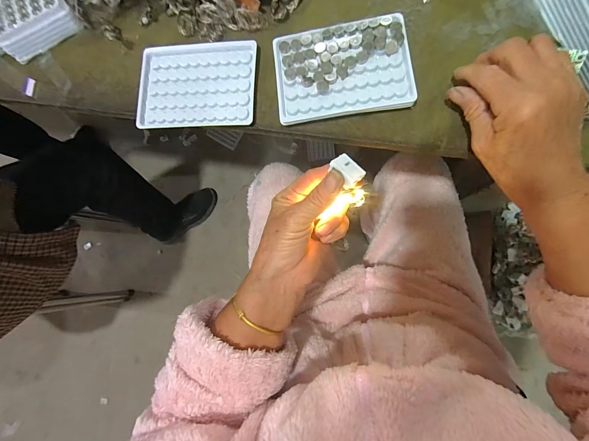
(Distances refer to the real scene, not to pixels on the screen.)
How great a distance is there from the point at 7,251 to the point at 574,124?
2.661 ft

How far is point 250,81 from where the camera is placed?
1.018 ft

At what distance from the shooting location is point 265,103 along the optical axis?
31.1 centimetres

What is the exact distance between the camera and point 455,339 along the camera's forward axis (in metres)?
0.35

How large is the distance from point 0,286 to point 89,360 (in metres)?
0.66

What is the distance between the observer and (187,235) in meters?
1.06

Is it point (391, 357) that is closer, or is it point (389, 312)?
point (391, 357)

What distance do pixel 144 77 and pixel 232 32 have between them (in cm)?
11.0

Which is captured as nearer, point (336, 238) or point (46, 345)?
point (336, 238)

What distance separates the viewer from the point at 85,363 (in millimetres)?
1053

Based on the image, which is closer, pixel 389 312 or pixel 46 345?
pixel 389 312

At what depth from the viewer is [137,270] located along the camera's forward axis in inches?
41.16

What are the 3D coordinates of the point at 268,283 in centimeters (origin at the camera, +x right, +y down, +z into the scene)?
(-2.3, 5.7, 26.8)

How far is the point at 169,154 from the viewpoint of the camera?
1.12 meters

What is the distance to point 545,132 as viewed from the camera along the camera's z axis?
0.21 meters

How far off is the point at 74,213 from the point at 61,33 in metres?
0.50

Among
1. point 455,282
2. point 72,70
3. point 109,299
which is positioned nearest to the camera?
point 72,70

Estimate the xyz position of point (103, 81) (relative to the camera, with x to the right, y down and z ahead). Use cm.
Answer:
(-22.6, -16.5, 34.8)

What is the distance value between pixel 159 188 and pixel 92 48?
80.9 cm

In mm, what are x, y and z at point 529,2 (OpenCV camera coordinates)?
(230, -214, 288)

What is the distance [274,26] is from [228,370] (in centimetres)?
35.1

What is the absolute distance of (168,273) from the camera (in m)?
1.07

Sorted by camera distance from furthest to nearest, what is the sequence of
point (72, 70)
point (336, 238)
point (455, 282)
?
point (455, 282) > point (72, 70) > point (336, 238)
